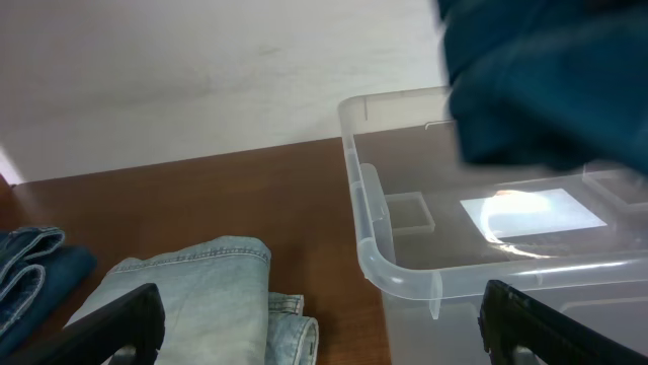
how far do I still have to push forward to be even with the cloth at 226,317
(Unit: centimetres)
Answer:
roughly 10.9 centimetres
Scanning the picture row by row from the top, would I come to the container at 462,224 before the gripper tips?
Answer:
yes
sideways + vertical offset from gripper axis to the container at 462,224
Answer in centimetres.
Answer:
15.4 centimetres right, 13.1 centimetres down
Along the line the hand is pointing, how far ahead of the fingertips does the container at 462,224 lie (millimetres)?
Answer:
roughly 240 millimetres
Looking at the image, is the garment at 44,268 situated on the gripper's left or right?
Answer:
left
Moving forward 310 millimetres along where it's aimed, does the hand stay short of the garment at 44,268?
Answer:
no
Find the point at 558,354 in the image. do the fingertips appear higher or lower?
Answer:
higher
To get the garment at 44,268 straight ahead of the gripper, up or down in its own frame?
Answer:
down
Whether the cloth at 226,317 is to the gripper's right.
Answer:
no
